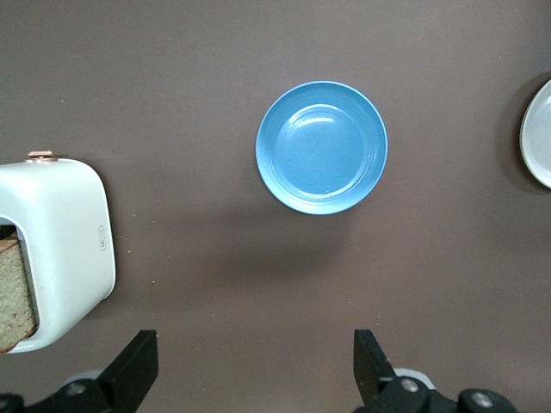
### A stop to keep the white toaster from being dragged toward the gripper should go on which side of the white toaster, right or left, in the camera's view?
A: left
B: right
B

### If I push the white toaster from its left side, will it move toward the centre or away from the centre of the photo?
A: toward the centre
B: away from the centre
A

